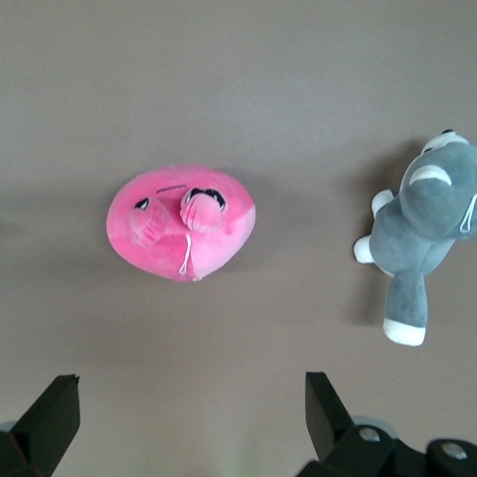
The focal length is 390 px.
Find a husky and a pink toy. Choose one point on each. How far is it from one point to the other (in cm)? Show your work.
Husky: pixel (434, 224), depth ≈ 44.6 cm
Pink toy: pixel (183, 223), depth ≈ 41.8 cm
Gap across the image ≈ 29.0 cm
Depth gap = 44.6 − 41.8 = 2.8 cm
Total distance = √(gap across the image² + depth gap²) = √(29.0² + 2.8²) = 29.1 cm
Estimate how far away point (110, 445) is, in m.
0.663
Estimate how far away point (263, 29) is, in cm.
51.8
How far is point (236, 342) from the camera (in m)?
0.620
